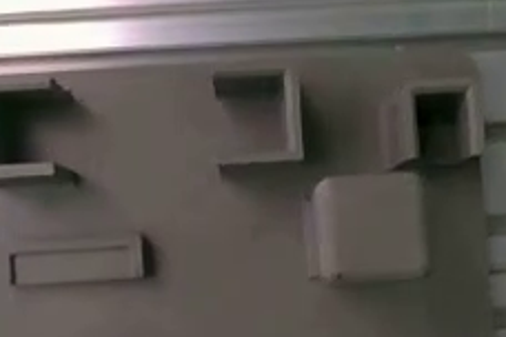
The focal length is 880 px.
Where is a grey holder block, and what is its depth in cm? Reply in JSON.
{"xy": [431, 120], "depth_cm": 35.8}
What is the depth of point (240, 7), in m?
0.378
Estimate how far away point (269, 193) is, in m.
0.369
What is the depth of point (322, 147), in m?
0.371
